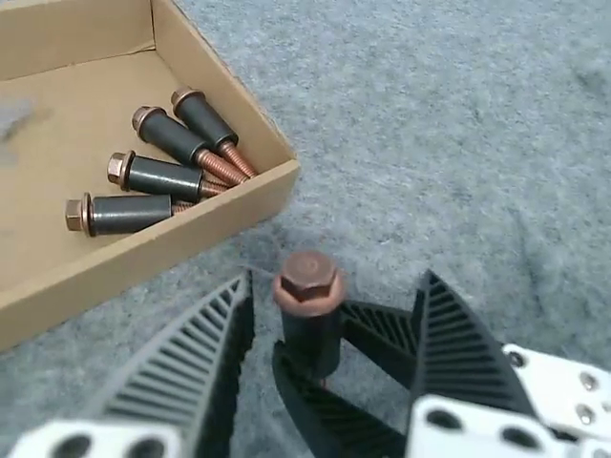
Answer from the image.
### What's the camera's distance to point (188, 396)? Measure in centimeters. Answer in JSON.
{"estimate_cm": 8.4}

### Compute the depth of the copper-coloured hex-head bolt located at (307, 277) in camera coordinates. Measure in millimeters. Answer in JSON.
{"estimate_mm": 108}

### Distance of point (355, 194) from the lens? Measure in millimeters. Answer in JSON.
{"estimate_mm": 221}

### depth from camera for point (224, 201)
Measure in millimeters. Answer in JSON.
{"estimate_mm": 175}

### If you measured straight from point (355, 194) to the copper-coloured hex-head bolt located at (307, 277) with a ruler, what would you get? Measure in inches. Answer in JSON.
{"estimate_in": 4.7}

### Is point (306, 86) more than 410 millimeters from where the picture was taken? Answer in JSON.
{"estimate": false}

